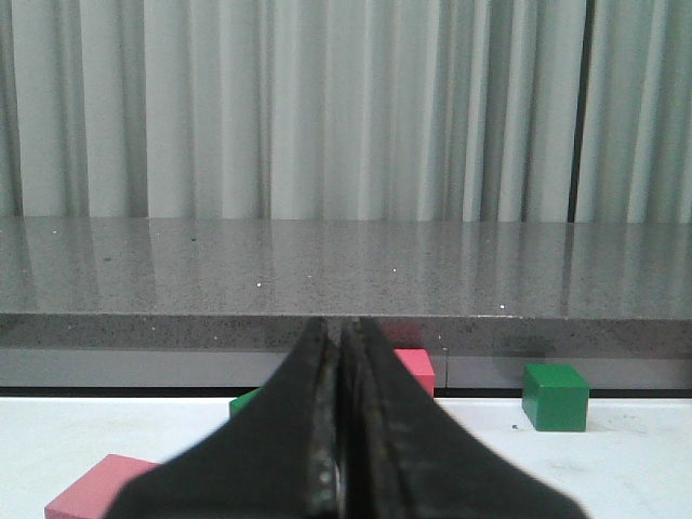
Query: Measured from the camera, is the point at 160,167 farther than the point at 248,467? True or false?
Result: true
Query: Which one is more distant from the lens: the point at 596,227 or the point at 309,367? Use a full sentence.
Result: Of the point at 596,227 and the point at 309,367, the one sitting further away is the point at 596,227.
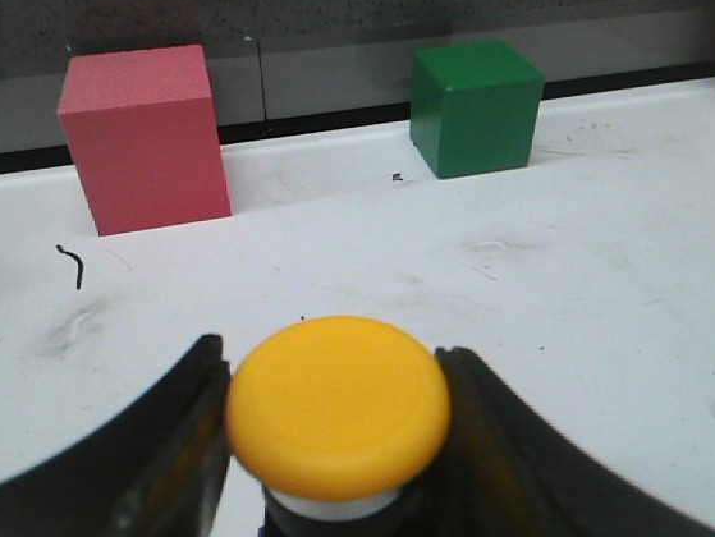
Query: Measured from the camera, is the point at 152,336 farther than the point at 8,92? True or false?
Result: false
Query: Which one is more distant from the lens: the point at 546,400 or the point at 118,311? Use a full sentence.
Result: Of the point at 546,400 and the point at 118,311, the one sitting further away is the point at 118,311.
